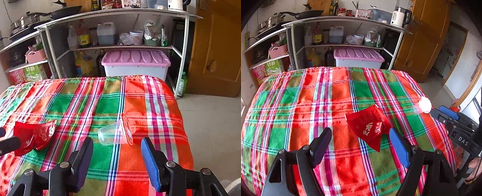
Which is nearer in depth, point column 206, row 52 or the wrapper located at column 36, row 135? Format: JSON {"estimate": "wrapper located at column 36, row 135"}
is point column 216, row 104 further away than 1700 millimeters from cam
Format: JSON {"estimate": false}
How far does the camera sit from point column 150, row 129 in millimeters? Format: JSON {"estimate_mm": 188}
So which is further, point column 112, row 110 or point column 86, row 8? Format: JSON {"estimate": "point column 86, row 8"}
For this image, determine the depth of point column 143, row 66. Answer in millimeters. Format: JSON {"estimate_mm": 881}
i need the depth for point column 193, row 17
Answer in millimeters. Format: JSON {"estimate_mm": 591}
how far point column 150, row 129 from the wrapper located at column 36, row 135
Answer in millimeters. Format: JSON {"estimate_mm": 194}
